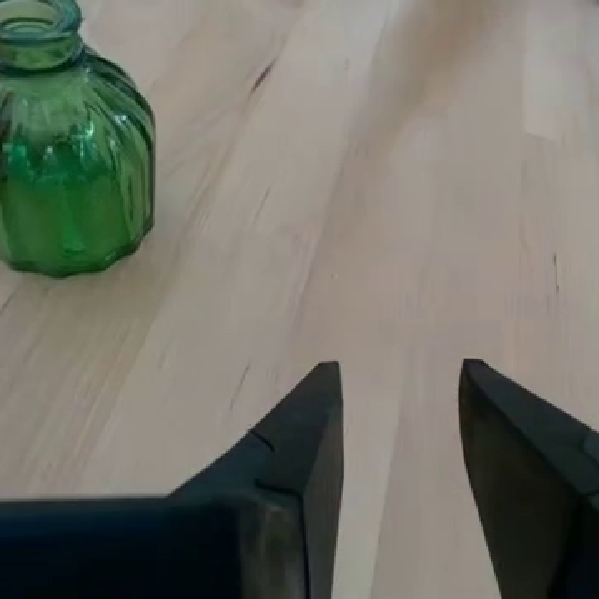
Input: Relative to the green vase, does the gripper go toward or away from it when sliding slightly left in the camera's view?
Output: Toward
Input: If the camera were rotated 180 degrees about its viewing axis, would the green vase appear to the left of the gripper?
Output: No
